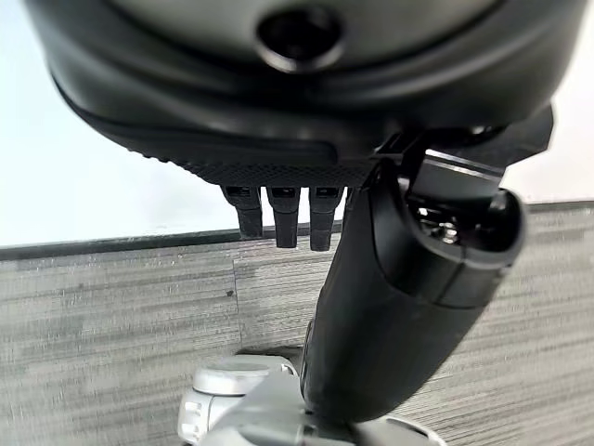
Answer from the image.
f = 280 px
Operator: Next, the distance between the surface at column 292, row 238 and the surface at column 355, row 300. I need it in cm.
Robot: 10.8 cm
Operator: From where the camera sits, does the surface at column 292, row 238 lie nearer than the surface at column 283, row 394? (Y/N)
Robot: N
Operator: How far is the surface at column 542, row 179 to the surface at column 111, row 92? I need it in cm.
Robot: 76.3 cm
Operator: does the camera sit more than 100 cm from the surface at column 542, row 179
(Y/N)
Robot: N
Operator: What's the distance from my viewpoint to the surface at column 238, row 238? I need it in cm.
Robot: 59.4 cm
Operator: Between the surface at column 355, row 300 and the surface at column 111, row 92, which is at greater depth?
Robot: the surface at column 355, row 300
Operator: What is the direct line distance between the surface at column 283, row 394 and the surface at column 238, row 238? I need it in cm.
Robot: 47.1 cm
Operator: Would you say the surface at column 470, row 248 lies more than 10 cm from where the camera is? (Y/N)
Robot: N
